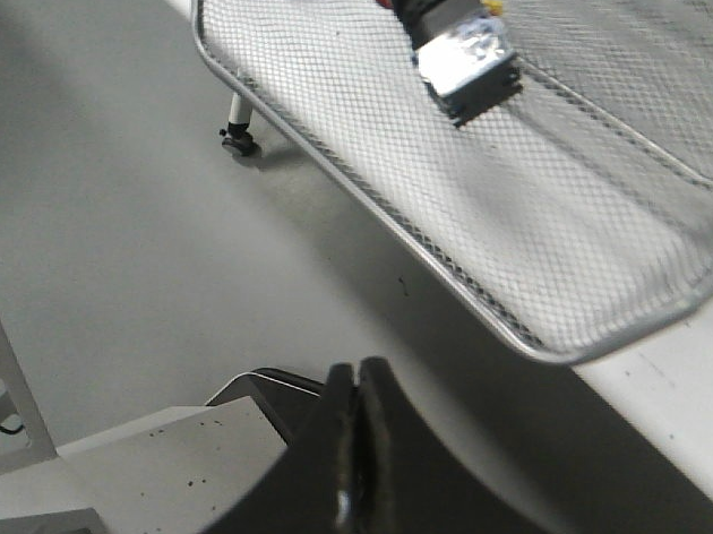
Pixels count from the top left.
**Now determine: the spot at (277, 311) or the spot at (509, 389), which is farther from the camera?
A. the spot at (277, 311)
B. the spot at (509, 389)**
A

**Please tell me the depth of the spot at (634, 350) as seen from the camera.
A. 19.8 centimetres
B. 28.0 centimetres**
B

**How far from the camera would you say the spot at (31, 114) is?
A. 157.4 centimetres
B. 306.4 centimetres**
A

